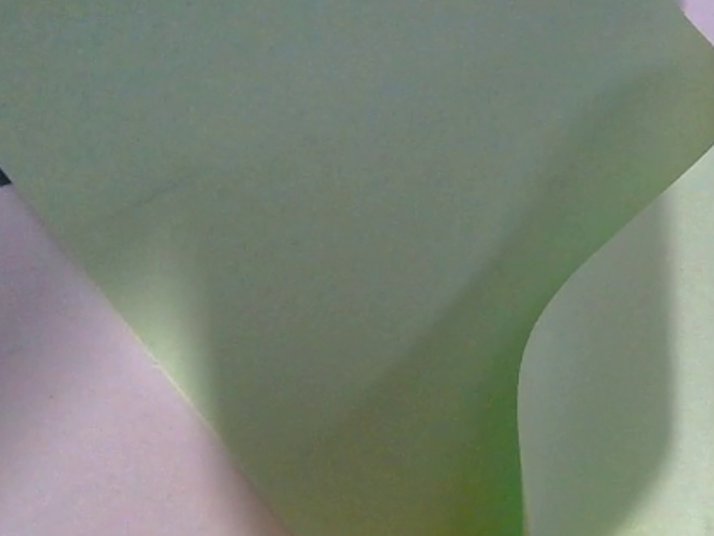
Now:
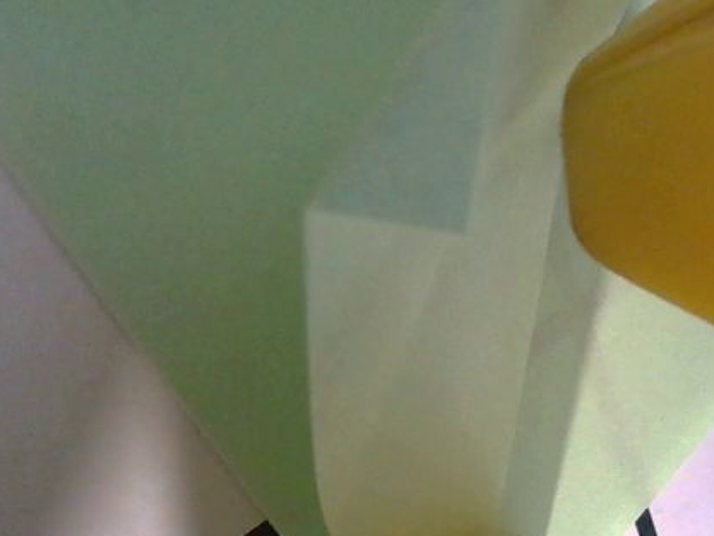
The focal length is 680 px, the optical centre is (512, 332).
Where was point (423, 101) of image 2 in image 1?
[589, 436]
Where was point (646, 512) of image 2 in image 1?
out of view
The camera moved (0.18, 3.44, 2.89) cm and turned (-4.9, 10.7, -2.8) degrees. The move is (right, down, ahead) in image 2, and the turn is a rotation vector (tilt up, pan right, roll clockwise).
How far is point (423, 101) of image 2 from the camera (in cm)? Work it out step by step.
Match in image 1: (589, 436)
Lens distortion: small
Without the rotation = (589, 436) rotated by (4.9, -10.7, 2.8) degrees = (458, 377)
Shift in y = 377 - 101 = 276 px
Pixels from centre = 377 - 332 = 45 px
Depth = (focal length * move down - pixels from centre * move ahead) / shift = (680 * 3.44 - 45 * 2.89) / 276 = (2339.2 - 130.05) / 276 = 2209.15 / 276 = 8.0 cm
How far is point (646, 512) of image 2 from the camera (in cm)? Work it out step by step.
Match in image 1: out of view, so can't triangulate
Depth by eye: about 11.6 cm
